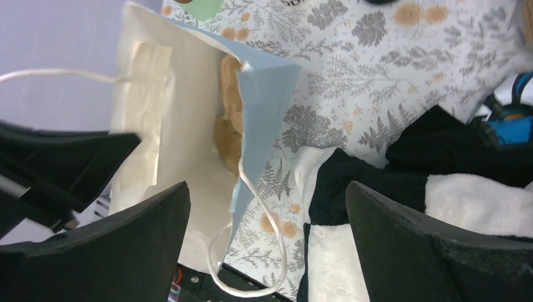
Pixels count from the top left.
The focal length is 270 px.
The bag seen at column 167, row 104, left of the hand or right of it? Left.
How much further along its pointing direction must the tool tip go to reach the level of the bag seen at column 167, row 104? 0.149 metres.
